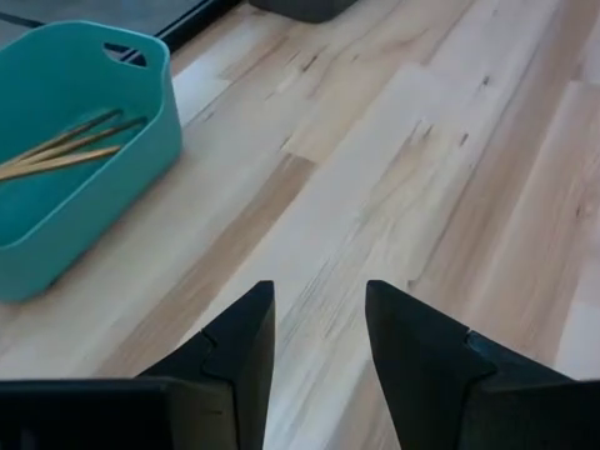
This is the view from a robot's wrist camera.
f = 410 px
- In the picture, is moving to the pale handle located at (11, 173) from the centre a move towards or away from the left edge? Return JSON.
- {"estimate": "towards"}
- Is the pale handle inside a full-height crop that spans from the image's right edge to the gripper? Return JSON.
- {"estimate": "no"}
